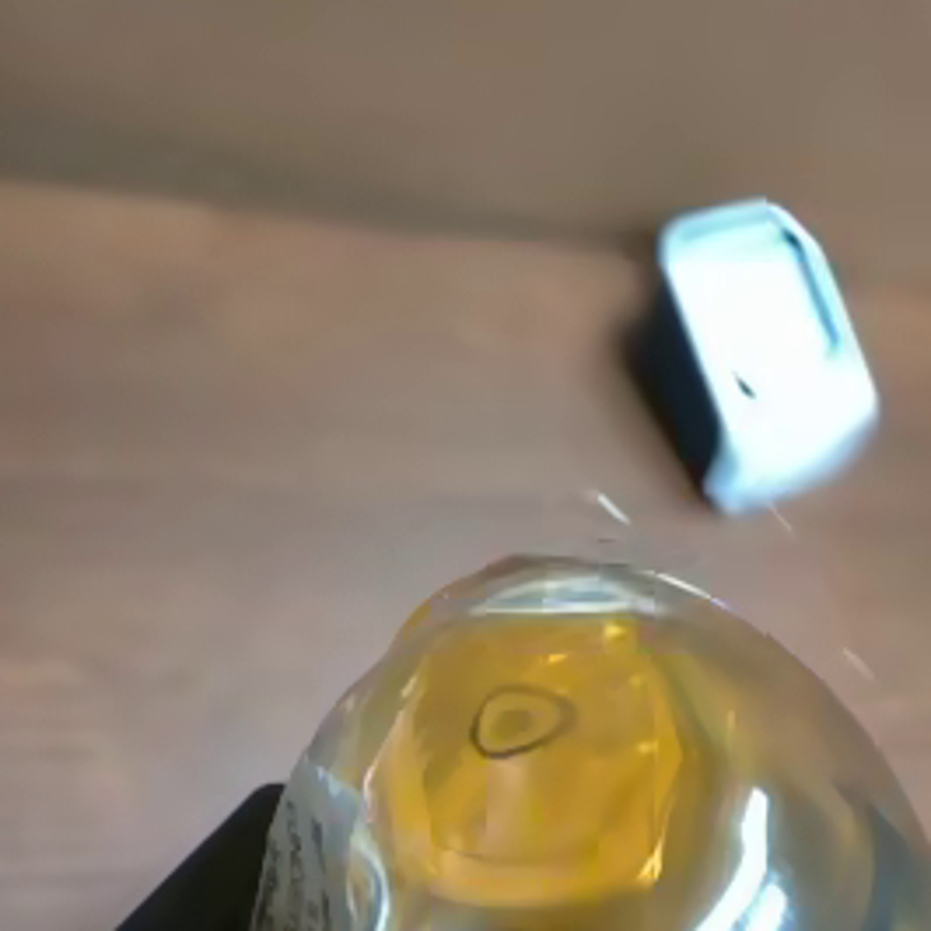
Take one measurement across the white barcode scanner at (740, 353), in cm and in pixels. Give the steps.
Actual size ≈ 10.8 cm
Opposite edges: (647, 391), (845, 312)
Apparent size = √((845 − 647)² + (391 − 312)²) = 213 px
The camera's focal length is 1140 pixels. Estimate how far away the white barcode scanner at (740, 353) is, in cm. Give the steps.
Distance = focal length × actual size / apparent size = 1140 × 10.8 / 213 = 57.8 cm
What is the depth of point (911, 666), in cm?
56.5
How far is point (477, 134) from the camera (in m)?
0.585
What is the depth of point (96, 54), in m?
0.527
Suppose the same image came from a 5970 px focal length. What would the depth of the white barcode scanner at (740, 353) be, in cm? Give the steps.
Distance = focal length × actual size / apparent size = 5970 × 10.8 / 213 = 302.7 cm
